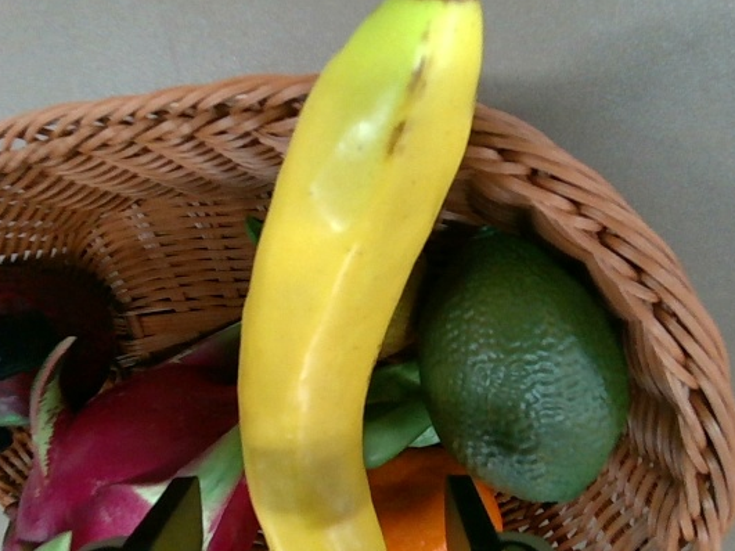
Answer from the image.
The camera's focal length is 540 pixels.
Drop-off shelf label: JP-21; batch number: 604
Q1. I need to know which of the spot at pixel <49, 4> and the green bumpy fruit near <521, 367> is farther from the camera.
A1. spot at pixel <49, 4>

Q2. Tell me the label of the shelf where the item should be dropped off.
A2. JP-21

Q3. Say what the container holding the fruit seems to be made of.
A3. It seems to be made of woven wicker or a similar cane-like material.

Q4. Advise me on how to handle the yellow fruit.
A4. Grip it gently around its middle so that its skin isn't squashed or marked.

Q5. how far away is the spot at pixel <399, 432> from the banana near <342, 313>
[mm]
A5. 83

Q6. Report the depth value at the banana near <342, 313>. [mm]
A6. 134

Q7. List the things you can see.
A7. I can see a banana, a green bumpy fruit, a pink and green dragon fruit, an orange fruit, a dark object at the left and a basket, with the gripper's fingers at the bottom edge.

Q8. For the log: distance between the spot at pixel <49, 4> and the green bumpy fruit near <521, 367>? [mm]
A8. 260

